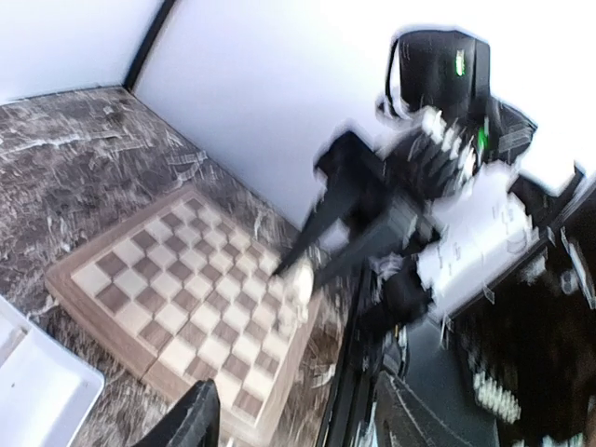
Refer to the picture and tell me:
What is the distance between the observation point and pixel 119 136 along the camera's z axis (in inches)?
20.14

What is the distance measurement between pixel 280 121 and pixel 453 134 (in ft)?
1.901

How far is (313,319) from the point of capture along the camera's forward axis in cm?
44.9

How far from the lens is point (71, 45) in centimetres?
45.6

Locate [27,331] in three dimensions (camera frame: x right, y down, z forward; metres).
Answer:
(-0.233, 0.094, 0.205)

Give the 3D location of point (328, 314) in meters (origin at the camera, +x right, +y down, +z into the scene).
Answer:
(0.063, 0.149, 0.516)

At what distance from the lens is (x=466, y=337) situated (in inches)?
28.14

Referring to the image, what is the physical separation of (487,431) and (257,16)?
103.4cm

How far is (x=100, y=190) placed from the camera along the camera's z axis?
15.84 inches

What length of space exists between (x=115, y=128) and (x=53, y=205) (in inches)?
9.64

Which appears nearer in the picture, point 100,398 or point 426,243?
point 426,243

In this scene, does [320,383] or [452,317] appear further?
[452,317]

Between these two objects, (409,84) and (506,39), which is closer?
(409,84)

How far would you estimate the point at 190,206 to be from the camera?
0.466m

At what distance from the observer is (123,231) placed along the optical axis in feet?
1.164

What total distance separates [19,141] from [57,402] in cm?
38.2

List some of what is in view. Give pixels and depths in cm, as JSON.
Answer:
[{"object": "board", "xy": [168, 289], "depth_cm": 33.9}, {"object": "knight", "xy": [300, 279], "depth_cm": 18.8}]

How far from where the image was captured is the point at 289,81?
0.621 metres
